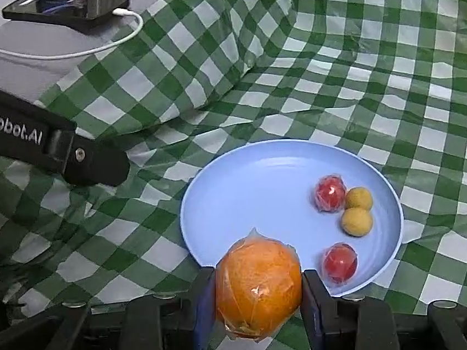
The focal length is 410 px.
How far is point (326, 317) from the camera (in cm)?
9.9
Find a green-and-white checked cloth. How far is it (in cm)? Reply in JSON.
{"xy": [458, 4], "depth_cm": 55.3}
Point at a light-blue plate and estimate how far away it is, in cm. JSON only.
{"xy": [258, 186], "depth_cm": 41.2}
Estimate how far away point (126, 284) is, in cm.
32.2
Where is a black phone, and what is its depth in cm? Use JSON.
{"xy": [80, 9], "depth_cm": 39.8}
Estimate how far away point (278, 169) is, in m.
0.429
